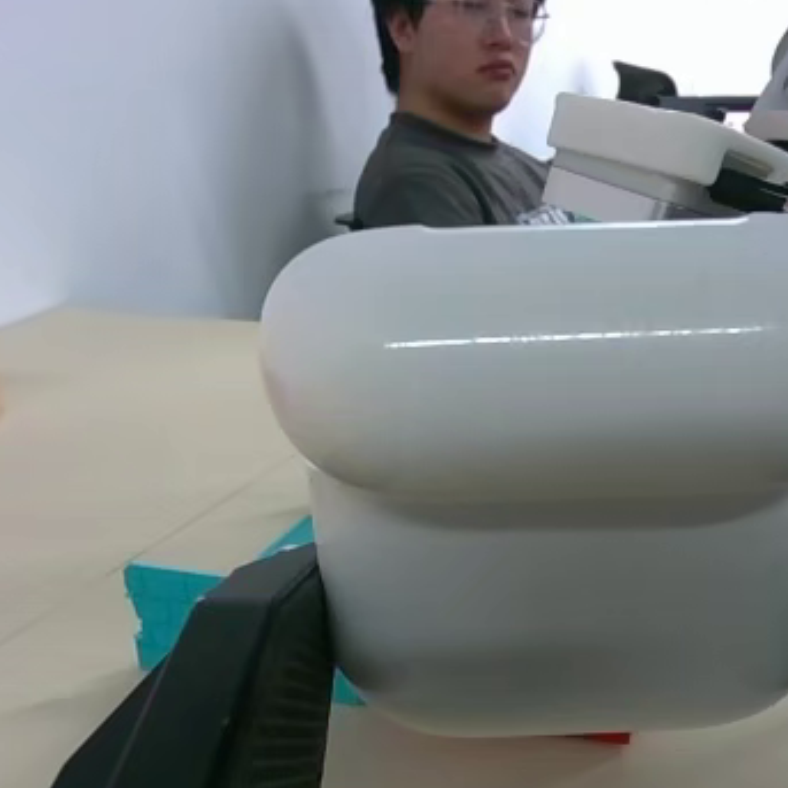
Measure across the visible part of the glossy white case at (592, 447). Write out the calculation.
Real span ≈ 4.8 cm
Edges: (585, 227), (602, 732)
Apparent span = sqrt((602 - 585)^2 + (732 - 227)^2) = 505 px
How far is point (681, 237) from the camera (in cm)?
7.8
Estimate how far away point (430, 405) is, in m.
0.073
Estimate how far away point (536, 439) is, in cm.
7.3
